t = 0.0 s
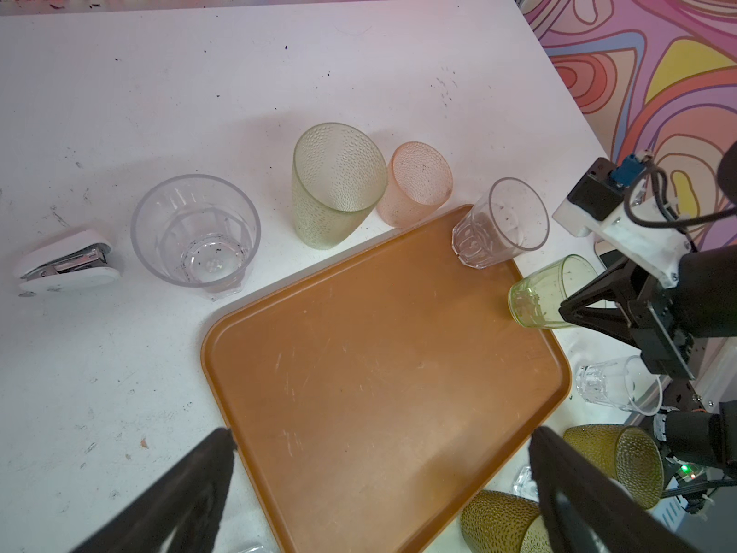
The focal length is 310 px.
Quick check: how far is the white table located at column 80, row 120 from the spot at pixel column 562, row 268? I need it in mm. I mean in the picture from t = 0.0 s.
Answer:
500
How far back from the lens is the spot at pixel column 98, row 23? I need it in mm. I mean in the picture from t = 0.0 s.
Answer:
338
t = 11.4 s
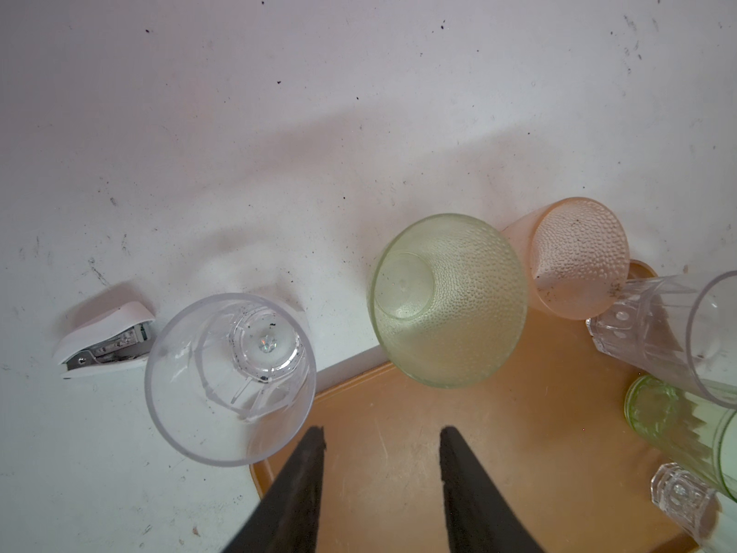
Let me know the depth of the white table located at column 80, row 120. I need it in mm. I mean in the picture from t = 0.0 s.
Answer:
309
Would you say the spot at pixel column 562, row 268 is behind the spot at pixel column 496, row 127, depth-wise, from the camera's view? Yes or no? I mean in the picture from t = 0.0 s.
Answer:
No
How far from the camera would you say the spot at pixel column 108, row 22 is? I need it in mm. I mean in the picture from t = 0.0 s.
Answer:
342
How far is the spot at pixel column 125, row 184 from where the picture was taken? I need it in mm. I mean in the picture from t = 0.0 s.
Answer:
307
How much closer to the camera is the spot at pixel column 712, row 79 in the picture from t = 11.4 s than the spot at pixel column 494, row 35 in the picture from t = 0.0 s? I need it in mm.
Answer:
277
